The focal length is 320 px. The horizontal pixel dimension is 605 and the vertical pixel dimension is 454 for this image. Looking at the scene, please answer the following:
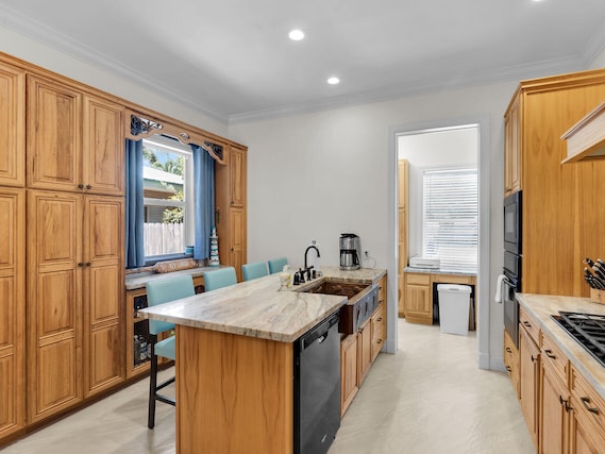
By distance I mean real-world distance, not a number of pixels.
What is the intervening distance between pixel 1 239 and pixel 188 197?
2.14m

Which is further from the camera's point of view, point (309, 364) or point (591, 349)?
point (309, 364)

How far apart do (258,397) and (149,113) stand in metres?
2.71

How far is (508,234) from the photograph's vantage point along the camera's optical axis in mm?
2679

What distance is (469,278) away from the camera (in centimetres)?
435

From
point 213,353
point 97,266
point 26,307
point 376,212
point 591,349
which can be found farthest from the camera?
point 376,212

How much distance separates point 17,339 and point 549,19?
4.31m

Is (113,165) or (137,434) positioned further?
(113,165)

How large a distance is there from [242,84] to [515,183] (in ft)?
9.18

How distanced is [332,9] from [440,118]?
68.6 inches

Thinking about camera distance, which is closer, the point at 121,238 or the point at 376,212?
the point at 121,238

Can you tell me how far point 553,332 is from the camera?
4.90 ft

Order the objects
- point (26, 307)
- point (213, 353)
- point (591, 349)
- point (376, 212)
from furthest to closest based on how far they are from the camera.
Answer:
point (376, 212) > point (26, 307) > point (213, 353) > point (591, 349)

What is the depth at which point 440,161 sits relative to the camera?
4.89 m

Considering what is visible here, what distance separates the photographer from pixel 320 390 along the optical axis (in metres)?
1.85

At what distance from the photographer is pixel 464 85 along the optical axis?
10.7 feet

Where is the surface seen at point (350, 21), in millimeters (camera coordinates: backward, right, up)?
(-2403, 359, 1530)

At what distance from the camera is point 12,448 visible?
212cm

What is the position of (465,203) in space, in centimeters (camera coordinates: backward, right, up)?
(-480, 245, 35)

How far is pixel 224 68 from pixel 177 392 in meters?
2.79

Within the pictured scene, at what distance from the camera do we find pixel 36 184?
228 cm

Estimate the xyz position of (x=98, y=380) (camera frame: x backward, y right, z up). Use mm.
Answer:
(-2644, -1634, -1229)

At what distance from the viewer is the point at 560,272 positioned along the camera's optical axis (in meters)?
2.20
